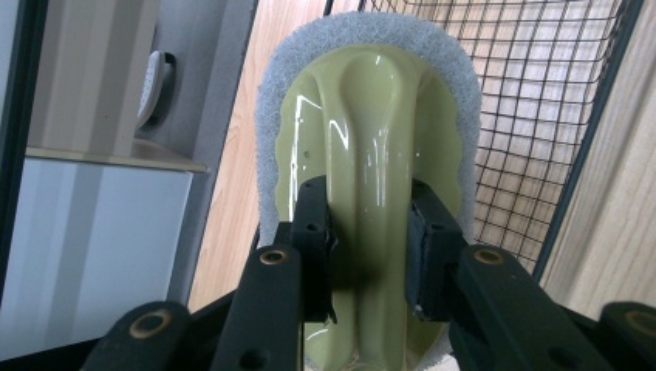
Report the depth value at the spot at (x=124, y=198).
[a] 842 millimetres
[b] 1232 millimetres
b
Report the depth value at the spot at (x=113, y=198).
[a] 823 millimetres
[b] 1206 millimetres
b
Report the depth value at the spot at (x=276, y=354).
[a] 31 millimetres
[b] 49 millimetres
b
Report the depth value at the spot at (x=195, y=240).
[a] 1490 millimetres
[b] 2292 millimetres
a
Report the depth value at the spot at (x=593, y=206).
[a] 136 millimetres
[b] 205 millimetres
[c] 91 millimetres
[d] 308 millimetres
b
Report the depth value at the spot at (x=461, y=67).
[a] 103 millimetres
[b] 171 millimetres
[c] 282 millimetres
a
